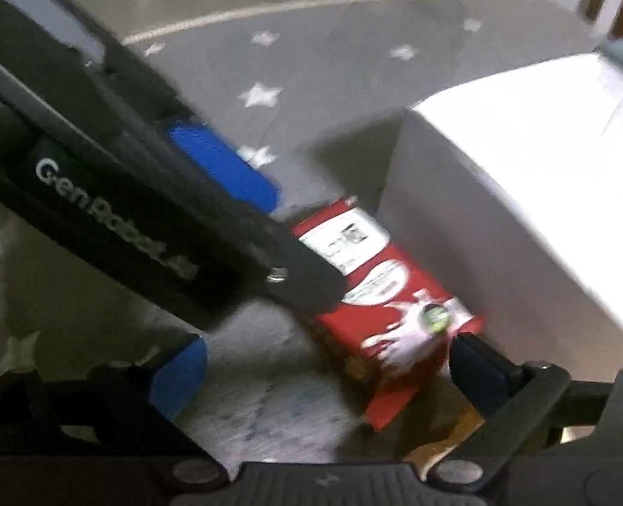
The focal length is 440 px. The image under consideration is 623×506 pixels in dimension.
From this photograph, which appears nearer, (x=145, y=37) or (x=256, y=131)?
(x=256, y=131)

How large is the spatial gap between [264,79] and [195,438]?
23.2cm

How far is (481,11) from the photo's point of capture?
16.74 inches

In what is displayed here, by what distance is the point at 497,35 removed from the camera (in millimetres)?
388

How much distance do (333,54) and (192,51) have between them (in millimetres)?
108

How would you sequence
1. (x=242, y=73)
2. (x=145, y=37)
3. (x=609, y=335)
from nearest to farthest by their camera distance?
(x=609, y=335), (x=242, y=73), (x=145, y=37)

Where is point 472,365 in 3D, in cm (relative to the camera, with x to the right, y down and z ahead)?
(4.3, 3.1, 11.3)

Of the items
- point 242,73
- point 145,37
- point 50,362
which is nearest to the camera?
point 50,362

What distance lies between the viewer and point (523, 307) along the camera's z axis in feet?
0.573

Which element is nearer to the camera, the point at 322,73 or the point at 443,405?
the point at 443,405

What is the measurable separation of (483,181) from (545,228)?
31mm

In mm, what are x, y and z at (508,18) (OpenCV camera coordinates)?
(225, -266, 424)

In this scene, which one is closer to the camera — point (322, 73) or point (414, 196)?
point (414, 196)

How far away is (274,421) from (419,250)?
0.107m

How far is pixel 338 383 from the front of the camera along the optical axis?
0.547ft

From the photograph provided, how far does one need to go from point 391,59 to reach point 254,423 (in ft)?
0.930

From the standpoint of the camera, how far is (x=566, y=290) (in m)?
0.149

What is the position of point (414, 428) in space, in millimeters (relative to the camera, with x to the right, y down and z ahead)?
(39, 67, 158)

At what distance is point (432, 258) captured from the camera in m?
0.209

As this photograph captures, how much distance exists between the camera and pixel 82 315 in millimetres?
172

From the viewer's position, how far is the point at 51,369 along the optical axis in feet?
0.509

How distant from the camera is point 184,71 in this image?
0.941ft

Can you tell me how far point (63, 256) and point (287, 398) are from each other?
123 mm
